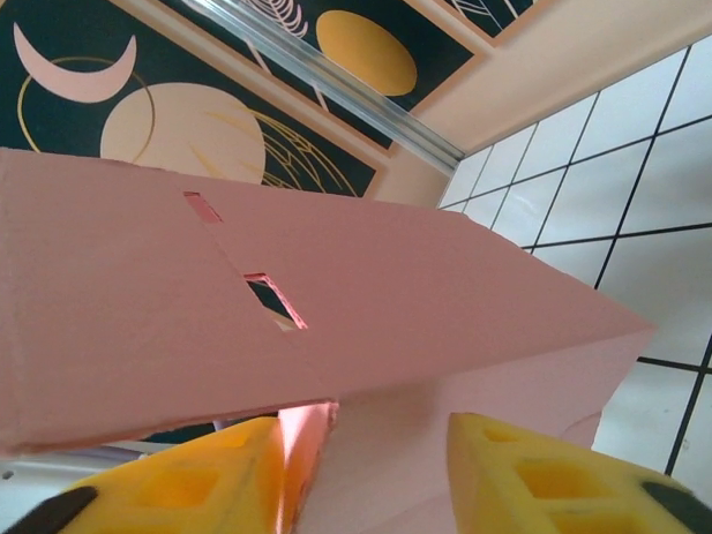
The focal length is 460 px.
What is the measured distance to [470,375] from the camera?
0.093 metres

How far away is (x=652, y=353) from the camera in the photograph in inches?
11.49

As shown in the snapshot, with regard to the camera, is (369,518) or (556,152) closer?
(369,518)

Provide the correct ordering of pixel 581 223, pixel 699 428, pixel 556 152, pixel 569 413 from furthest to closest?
pixel 556 152, pixel 581 223, pixel 699 428, pixel 569 413

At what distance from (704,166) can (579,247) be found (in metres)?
0.108

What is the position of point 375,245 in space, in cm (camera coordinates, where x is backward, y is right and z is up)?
(-13.9, 0.6, 0.7)

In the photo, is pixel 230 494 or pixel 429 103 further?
pixel 429 103

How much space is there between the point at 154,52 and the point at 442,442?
805mm

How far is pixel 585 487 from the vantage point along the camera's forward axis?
0.067m

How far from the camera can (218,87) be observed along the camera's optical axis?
0.751 m

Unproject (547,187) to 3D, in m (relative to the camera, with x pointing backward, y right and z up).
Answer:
(-0.503, 0.211, 0.088)

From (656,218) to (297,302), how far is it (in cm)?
35.2

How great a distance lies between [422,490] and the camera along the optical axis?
4.16 inches

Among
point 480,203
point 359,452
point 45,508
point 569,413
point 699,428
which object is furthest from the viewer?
point 480,203

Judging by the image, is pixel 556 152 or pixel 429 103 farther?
pixel 429 103

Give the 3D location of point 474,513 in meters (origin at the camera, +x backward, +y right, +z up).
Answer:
(-0.073, 0.019, -0.040)

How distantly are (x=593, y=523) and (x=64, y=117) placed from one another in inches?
32.44

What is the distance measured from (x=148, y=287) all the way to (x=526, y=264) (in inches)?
5.82

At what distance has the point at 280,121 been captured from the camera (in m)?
0.780

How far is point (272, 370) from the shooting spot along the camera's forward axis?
0.231 ft

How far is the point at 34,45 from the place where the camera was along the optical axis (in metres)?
0.673

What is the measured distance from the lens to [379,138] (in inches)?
32.62
